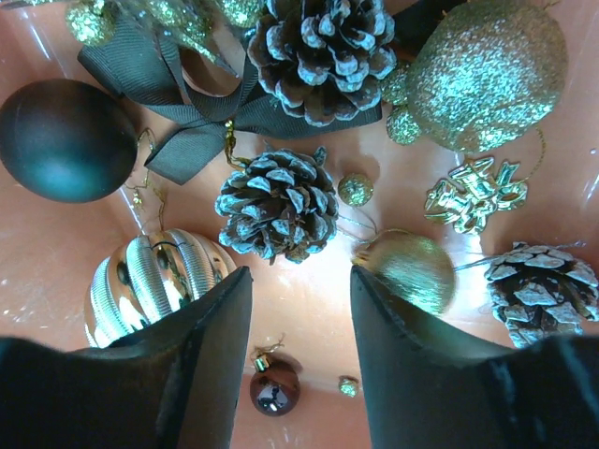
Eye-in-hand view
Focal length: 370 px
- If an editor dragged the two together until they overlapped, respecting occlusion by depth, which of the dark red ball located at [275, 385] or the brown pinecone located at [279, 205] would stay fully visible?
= the brown pinecone
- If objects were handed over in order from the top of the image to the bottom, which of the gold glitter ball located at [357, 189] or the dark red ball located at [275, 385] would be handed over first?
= the gold glitter ball
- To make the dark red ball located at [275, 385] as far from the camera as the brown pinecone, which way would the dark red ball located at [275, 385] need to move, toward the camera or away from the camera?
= toward the camera
